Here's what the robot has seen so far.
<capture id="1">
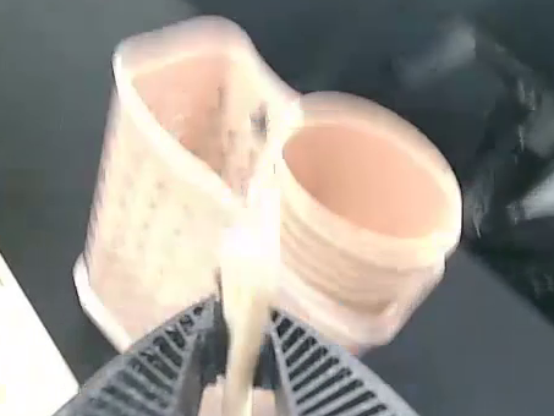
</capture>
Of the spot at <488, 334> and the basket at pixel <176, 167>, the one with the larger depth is the spot at <488, 334>.
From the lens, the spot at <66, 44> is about 424 mm away.
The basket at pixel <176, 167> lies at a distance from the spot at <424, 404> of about 241 mm.
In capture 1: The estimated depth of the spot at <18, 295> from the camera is 304 mm.
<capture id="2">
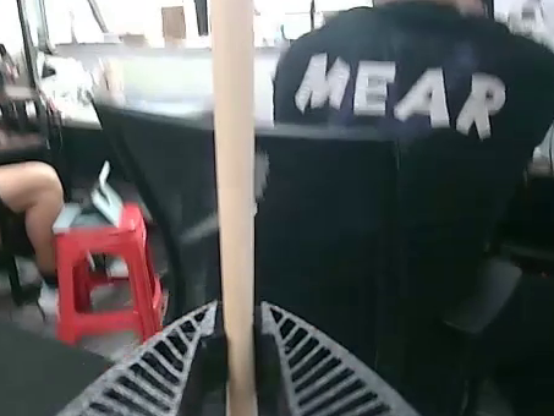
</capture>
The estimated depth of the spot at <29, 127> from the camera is 1944 mm.
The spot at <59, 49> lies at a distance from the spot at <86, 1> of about 244 mm.
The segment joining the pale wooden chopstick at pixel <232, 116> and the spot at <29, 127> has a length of 2040 mm.
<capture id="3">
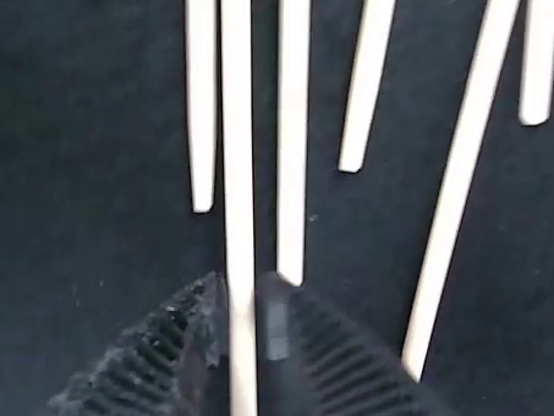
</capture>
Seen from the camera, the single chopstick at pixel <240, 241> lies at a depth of 129 mm.
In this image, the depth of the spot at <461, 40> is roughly 136 mm.
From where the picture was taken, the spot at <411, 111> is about 136 mm away.
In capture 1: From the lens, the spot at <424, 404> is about 358 mm away.
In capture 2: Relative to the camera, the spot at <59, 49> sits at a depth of 2287 mm.
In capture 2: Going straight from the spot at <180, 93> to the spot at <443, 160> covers 1630 mm.
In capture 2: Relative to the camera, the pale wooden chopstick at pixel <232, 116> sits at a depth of 109 mm.
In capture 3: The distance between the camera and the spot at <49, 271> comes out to 127 mm.
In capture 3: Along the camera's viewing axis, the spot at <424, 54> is 135 mm out.
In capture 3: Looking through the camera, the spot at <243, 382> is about 130 mm away.
